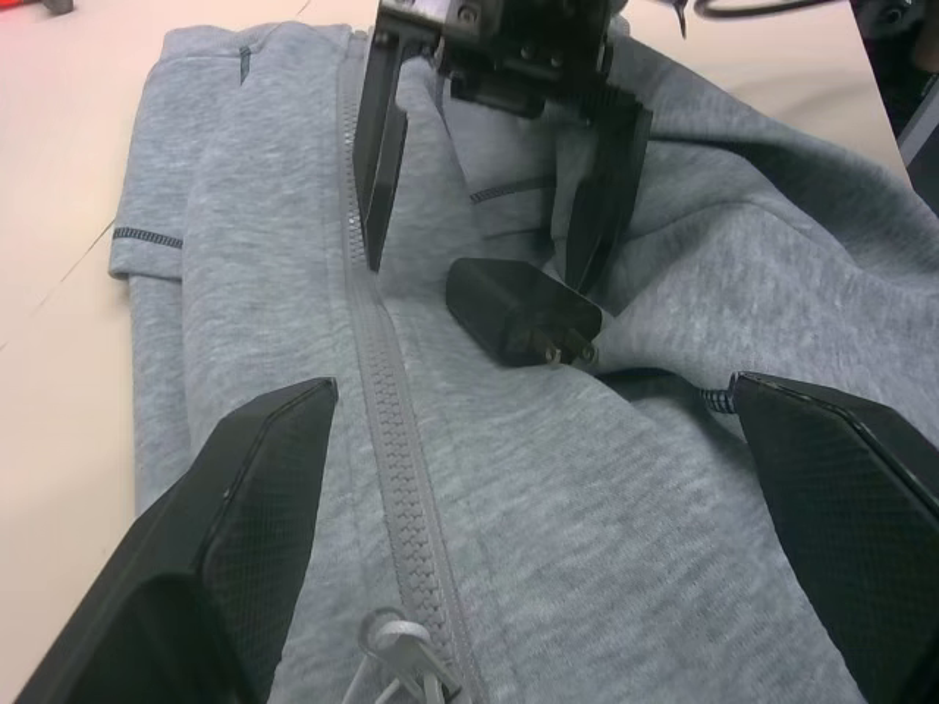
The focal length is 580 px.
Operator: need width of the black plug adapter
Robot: The real width of the black plug adapter is roughly 5.0 cm.
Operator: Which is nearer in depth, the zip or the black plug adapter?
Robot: Between the zip and the black plug adapter, the one more in the foreground is the zip.
